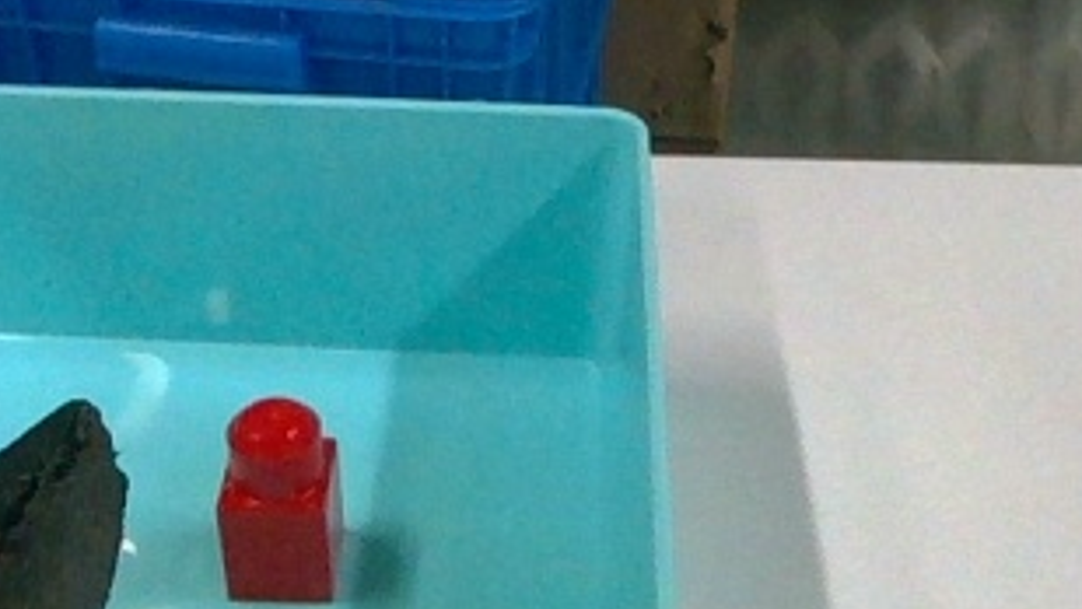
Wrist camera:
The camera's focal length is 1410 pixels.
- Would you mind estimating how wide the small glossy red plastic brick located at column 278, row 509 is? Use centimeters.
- It's about 3 cm across.
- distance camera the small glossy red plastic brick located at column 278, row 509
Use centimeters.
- It's 39 cm away.
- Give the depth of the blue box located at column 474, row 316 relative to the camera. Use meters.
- It's 0.50 m away.
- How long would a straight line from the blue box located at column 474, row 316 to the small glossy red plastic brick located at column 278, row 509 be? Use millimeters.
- Estimated: 127 mm.
